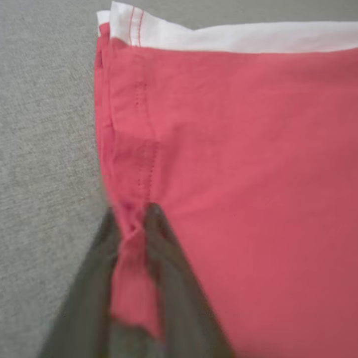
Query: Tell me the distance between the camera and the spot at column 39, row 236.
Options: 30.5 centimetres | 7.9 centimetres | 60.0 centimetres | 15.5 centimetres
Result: 7.9 centimetres
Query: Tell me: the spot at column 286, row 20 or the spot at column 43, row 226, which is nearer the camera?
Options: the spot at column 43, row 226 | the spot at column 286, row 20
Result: the spot at column 43, row 226
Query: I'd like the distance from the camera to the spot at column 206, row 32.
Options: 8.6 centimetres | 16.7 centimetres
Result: 16.7 centimetres
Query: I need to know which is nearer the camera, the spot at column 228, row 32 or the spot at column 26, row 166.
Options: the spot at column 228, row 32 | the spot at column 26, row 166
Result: the spot at column 26, row 166
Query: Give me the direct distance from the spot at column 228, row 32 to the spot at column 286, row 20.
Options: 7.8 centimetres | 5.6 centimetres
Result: 5.6 centimetres
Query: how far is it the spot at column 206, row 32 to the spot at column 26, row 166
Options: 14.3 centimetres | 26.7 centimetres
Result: 14.3 centimetres
